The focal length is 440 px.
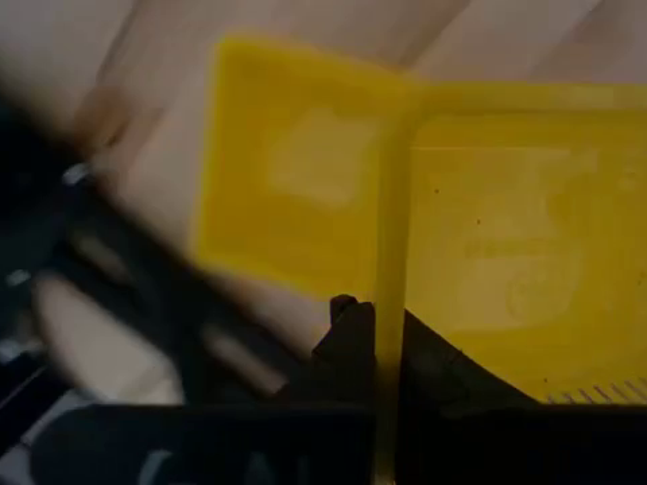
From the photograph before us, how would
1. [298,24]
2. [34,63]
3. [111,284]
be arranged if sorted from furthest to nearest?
1. [111,284]
2. [34,63]
3. [298,24]

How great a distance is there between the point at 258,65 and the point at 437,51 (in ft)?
0.324

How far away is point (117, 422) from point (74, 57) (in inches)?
11.60

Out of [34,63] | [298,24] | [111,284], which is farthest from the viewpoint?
[111,284]

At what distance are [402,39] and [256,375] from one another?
23.9cm

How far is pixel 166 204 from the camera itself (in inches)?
11.85

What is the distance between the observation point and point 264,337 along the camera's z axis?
31.3 cm

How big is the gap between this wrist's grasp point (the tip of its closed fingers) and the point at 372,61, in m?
0.180

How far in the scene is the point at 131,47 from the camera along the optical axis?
0.847 feet

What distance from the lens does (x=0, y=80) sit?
10.96 inches

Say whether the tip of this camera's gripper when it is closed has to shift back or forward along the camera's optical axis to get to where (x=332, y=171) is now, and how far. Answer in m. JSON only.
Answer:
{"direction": "forward", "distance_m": 0.144}

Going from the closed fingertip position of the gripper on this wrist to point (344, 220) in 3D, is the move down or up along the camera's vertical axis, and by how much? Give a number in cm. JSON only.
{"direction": "up", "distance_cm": 3.3}

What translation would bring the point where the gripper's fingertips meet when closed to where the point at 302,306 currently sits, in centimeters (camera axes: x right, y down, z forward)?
(-2.8, 2.5, 19.9)

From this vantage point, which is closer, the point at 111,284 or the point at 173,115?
the point at 173,115

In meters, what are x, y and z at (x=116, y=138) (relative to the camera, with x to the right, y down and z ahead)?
(-0.133, -0.067, 0.285)

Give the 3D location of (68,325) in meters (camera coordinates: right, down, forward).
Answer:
(-0.200, 0.065, 0.345)

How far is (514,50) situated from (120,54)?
8.82 inches

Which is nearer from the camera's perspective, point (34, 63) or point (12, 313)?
point (34, 63)

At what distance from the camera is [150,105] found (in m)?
0.272

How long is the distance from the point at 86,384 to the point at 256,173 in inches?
10.48

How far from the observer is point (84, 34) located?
0.259 m

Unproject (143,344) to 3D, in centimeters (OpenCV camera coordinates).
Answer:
(-12.7, 7.2, 31.1)

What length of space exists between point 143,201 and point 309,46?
153mm

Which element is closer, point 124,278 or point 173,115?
point 173,115

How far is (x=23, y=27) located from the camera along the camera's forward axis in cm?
26.2

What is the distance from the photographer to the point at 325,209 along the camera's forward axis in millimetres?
257

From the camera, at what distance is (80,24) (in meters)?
0.256
